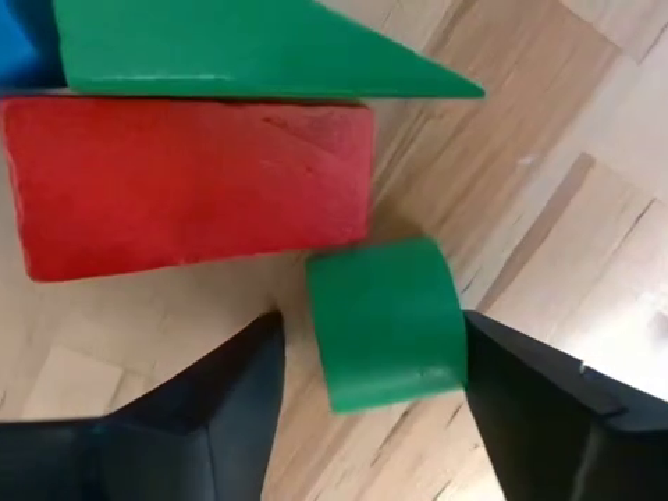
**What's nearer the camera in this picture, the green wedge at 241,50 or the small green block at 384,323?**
green wedge

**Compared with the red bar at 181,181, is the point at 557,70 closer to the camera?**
No

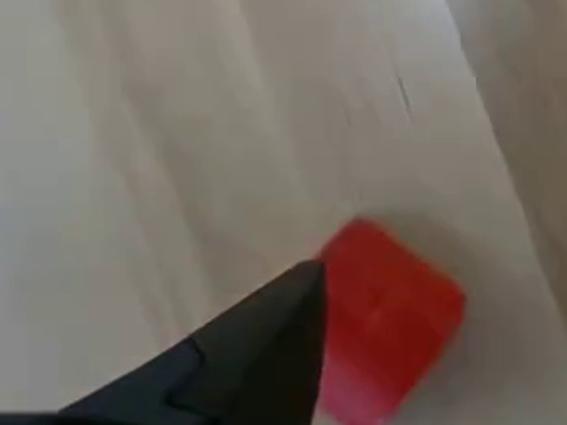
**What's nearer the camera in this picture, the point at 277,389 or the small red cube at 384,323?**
point at 277,389

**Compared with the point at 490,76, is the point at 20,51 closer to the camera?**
No

